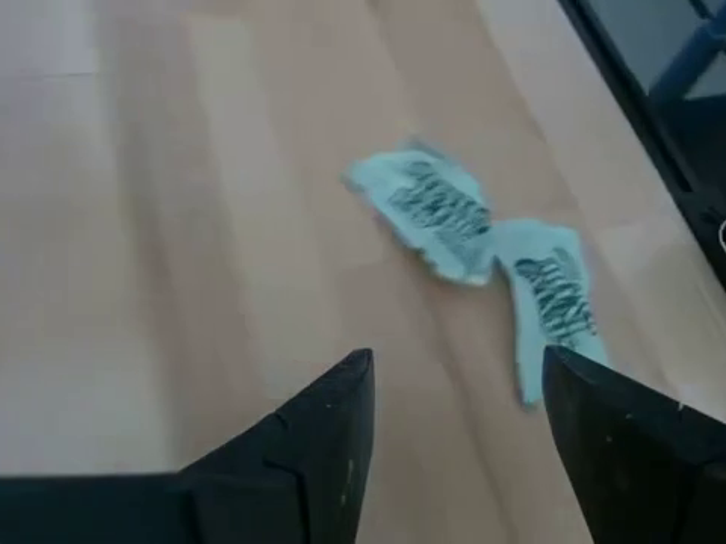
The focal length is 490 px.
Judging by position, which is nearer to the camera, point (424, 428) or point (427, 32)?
point (424, 428)

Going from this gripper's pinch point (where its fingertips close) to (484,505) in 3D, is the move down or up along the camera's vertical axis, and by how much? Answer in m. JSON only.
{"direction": "down", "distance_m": 0.038}

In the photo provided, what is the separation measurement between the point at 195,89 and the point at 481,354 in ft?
0.388

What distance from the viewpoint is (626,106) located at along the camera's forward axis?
7.50 inches

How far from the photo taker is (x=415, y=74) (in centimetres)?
17.7

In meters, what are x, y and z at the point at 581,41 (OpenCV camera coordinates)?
(0.094, -0.100, 0.203)

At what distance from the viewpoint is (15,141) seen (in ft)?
0.458

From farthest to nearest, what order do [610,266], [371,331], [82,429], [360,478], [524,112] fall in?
[524,112] > [610,266] > [371,331] > [82,429] > [360,478]

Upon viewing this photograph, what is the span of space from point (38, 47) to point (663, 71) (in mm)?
234

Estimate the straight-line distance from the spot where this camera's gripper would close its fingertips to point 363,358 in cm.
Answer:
2.2

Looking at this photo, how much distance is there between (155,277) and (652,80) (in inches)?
8.23

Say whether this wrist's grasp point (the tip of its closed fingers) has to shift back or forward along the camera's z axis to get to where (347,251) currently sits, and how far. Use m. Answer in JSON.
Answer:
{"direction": "forward", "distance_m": 0.034}

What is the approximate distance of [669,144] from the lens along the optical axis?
0.610 ft

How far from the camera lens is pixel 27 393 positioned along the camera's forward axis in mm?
114

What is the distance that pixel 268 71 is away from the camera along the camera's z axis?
0.165 m

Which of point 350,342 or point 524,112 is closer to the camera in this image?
point 350,342

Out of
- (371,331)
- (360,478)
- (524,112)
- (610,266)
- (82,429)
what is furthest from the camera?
(524,112)

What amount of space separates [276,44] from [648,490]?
0.167 meters

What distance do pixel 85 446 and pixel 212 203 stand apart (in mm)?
67

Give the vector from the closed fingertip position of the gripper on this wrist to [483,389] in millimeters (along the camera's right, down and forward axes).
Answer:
(12, 12, 23)

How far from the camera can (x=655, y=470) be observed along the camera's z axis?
0.062 m

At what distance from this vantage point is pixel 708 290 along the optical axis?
0.159 meters

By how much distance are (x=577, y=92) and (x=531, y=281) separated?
94 millimetres

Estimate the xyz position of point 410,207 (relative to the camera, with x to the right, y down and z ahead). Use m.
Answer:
(0.015, -0.020, 0.150)

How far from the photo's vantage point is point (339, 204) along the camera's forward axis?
5.84 inches

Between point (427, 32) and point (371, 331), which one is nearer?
point (371, 331)

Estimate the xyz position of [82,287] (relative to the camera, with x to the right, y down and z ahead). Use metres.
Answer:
(-0.068, 0.004, 0.126)
